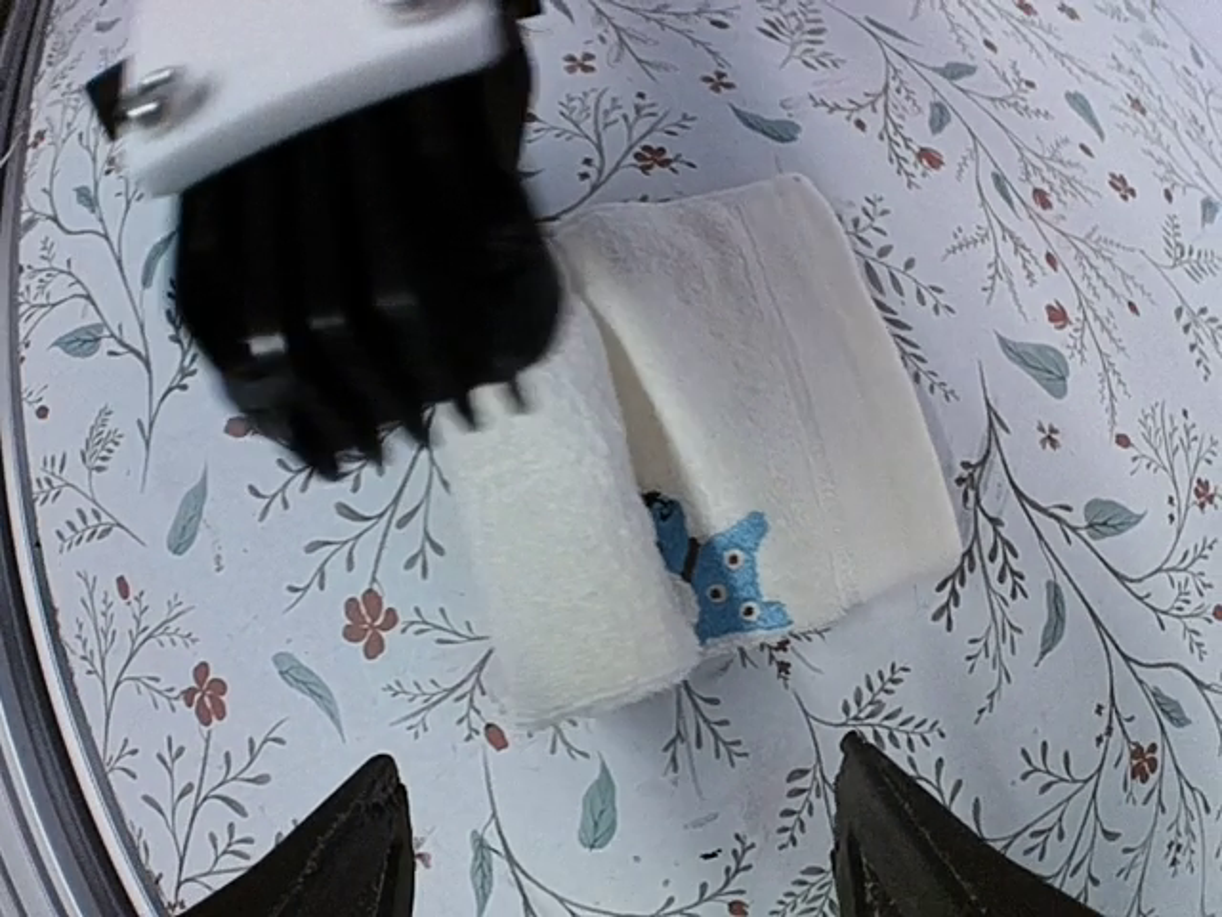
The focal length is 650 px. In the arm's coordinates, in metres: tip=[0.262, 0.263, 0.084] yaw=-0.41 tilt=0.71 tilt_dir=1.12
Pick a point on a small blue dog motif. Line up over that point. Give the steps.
Small blue dog motif: pixel (718, 572)
Going straight down, the gripper lands at: (613, 720)
Error right in the image ≈ 0.027 m
Error up in the image ≈ 0.039 m
Image right, in the arm's axes = (cos(yaw), sin(yaw)) = (cos(-0.41), sin(-0.41)) = (0.917, -0.399)
Image up, in the arm's axes = (-sin(yaw), cos(yaw)) = (0.399, 0.917)
Move = error right * image right + error up * image up = 0.027 * (0.917, -0.399) + 0.039 * (0.399, 0.917) = (0.040, 0.025) m
Target = tip + move = (0.262, 0.263) + (0.040, 0.025) = (0.302, 0.288) m
Length of the move = sqrt(0.040^2 + 0.025^2) = 0.047 m
Lined up to begin with (within 0.02 m)? 0.047 >= 0.02, so no
